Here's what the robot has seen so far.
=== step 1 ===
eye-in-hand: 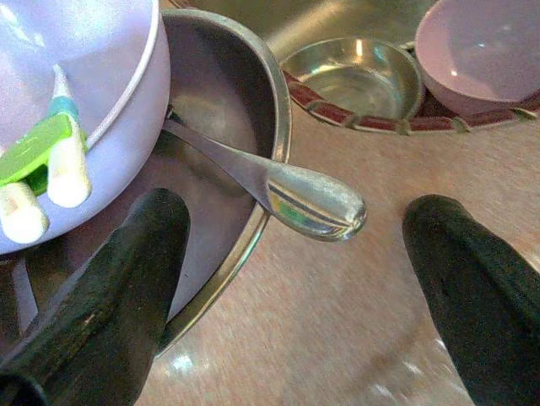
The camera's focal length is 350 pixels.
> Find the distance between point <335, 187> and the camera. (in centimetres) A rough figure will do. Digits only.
9
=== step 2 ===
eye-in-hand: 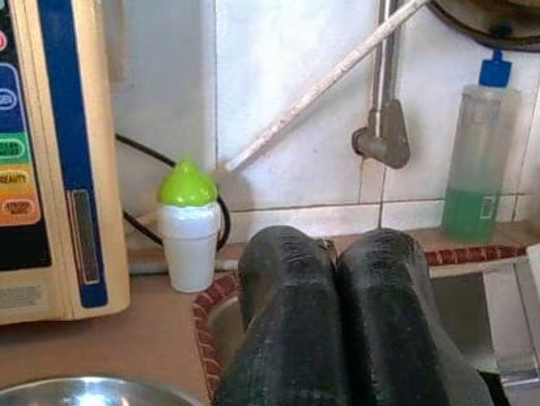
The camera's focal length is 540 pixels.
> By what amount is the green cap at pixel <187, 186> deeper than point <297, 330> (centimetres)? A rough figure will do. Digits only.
37
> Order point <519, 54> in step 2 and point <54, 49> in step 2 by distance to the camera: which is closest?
point <54, 49> in step 2
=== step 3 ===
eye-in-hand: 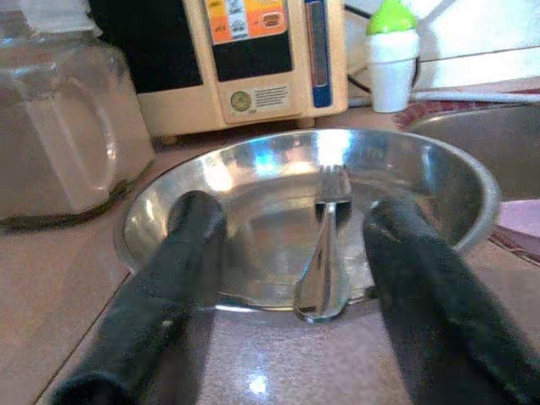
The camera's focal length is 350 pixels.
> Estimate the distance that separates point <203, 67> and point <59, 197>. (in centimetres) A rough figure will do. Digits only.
17
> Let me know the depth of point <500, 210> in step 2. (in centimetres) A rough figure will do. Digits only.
65
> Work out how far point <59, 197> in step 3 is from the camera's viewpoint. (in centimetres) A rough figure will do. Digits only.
22
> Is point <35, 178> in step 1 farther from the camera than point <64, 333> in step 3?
No
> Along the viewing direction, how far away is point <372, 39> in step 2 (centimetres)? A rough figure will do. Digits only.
48
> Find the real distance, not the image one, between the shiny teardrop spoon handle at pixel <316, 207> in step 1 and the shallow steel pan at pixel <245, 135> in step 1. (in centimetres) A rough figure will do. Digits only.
6
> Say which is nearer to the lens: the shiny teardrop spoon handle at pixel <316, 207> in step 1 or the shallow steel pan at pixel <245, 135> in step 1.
shiny teardrop spoon handle
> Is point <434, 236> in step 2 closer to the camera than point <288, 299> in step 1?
No
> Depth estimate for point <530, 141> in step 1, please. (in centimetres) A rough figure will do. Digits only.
12
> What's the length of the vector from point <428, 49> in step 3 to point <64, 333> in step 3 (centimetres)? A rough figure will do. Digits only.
48
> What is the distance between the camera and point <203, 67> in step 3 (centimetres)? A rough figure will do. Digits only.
31
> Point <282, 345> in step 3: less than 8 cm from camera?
No
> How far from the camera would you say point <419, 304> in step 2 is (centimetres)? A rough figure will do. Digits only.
7
